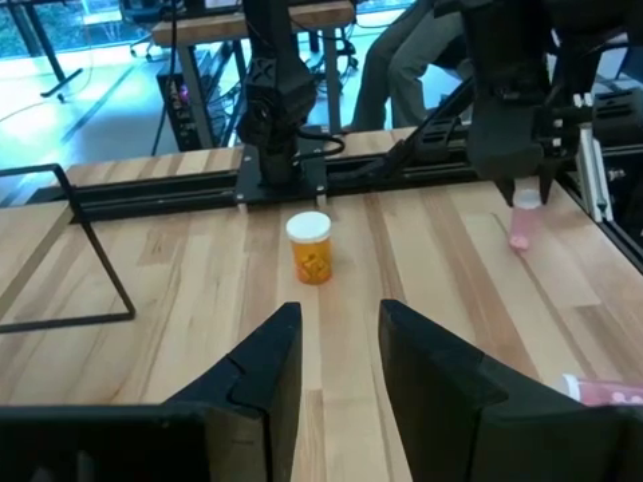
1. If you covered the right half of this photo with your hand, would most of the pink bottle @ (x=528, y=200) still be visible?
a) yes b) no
b
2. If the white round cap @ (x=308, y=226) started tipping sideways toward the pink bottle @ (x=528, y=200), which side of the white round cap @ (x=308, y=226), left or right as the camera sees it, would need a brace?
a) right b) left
a
